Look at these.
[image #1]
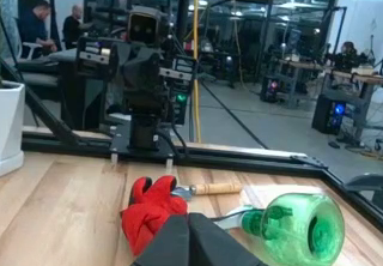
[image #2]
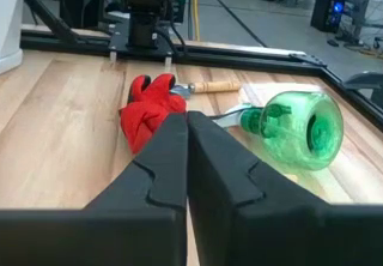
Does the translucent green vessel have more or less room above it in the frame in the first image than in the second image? more
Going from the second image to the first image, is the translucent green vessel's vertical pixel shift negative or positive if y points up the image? negative
